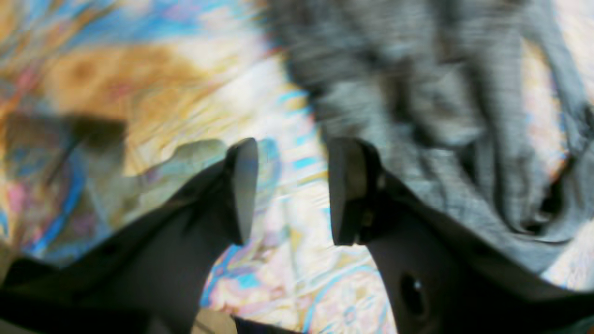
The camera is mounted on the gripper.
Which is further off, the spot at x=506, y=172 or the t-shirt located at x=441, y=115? My answer is the spot at x=506, y=172.
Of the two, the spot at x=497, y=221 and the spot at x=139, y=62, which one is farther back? The spot at x=497, y=221 is further away.
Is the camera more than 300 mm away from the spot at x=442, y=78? no
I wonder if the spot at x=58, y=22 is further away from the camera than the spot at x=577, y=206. no
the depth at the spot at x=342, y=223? That's 93 mm.
